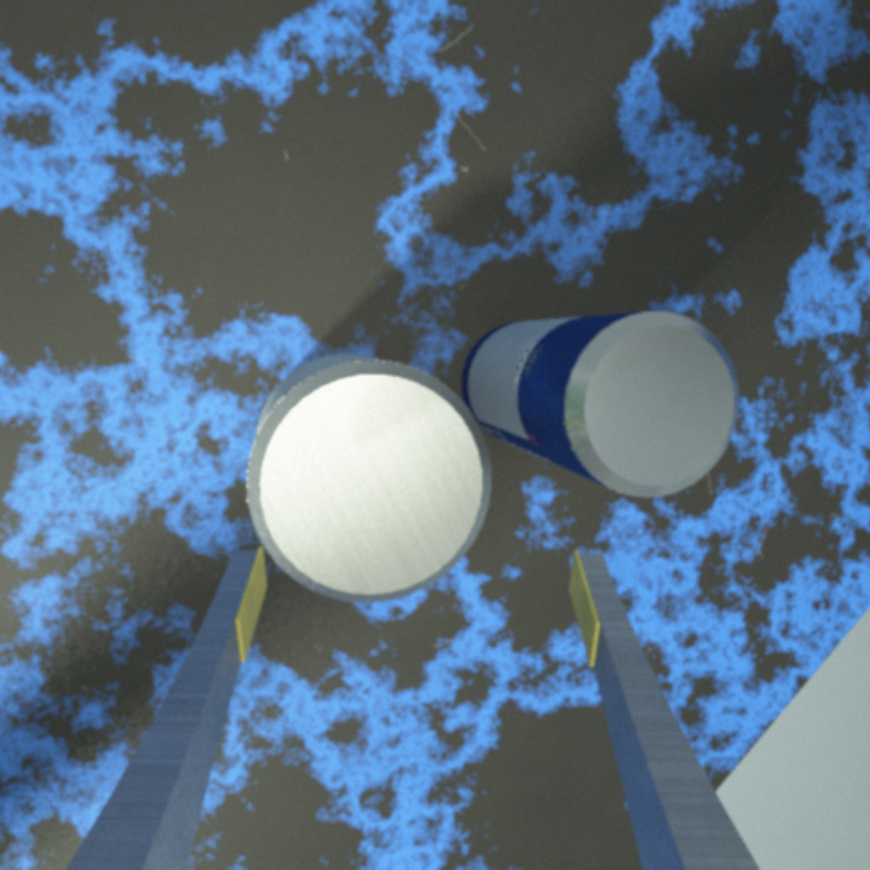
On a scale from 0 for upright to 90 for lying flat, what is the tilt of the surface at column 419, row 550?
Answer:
90 deg
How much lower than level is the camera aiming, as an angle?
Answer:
77 deg
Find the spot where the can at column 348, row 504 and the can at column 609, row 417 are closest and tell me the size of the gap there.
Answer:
0.018 m
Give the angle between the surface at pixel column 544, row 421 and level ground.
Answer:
90 deg
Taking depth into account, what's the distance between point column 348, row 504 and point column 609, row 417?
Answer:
0.079 m
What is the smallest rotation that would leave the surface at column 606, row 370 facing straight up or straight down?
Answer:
1 deg
